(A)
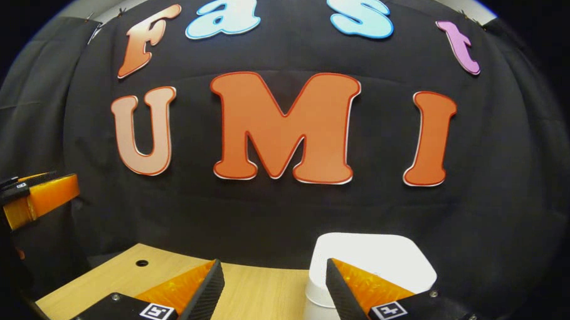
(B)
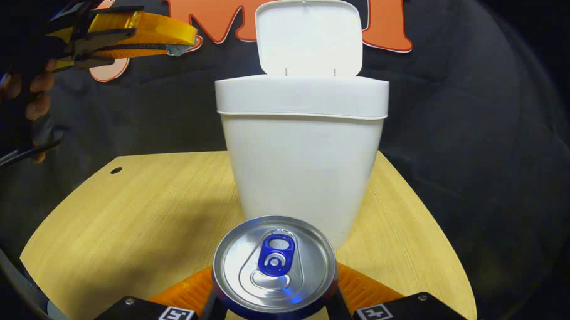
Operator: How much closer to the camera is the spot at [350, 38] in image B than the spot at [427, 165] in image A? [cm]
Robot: 13.3 centimetres
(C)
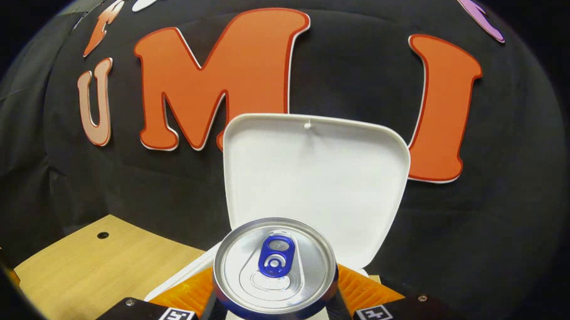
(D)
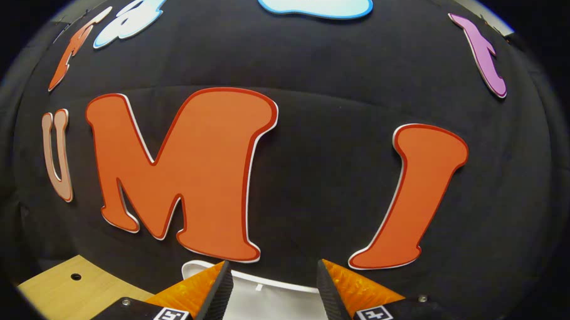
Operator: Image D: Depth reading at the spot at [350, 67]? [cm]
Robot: approx. 21.9 centimetres
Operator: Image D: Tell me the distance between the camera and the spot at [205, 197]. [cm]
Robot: approx. 25.1 centimetres
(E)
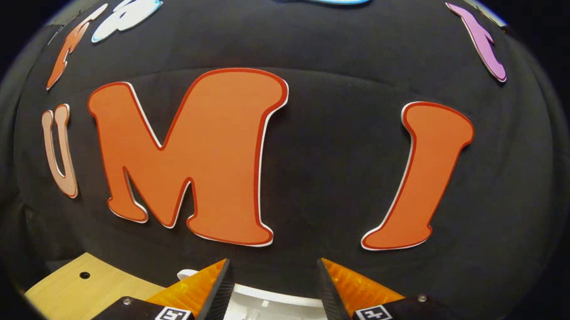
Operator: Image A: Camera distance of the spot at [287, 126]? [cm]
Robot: approx. 41.5 centimetres
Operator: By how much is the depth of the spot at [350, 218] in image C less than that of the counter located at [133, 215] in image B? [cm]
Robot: 15.6 centimetres
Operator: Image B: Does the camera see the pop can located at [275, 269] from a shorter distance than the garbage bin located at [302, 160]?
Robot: yes
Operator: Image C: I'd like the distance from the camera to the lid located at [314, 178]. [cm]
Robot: approx. 17.5 centimetres
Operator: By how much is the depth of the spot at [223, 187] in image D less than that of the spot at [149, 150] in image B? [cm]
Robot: 37.6 centimetres
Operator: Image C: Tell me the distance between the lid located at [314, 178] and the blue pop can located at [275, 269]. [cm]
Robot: approx. 10.3 centimetres
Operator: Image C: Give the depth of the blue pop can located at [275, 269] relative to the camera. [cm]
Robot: approx. 8.6 centimetres
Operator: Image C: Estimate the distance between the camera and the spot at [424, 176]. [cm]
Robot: approx. 28.2 centimetres
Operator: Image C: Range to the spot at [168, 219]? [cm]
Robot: approx. 46.7 centimetres
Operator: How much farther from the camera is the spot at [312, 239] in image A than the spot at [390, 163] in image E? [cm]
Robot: 23.1 centimetres
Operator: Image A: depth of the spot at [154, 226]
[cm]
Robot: approx. 51.8 centimetres
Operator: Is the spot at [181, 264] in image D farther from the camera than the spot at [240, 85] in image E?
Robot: yes
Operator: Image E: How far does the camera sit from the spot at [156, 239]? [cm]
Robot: approx. 31.1 centimetres
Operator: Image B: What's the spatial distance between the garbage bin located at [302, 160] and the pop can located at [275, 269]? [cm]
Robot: approx. 13.7 centimetres
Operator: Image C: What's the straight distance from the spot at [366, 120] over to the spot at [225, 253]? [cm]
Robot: approx. 26.9 centimetres
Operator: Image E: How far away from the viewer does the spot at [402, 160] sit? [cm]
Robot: approx. 24.7 centimetres
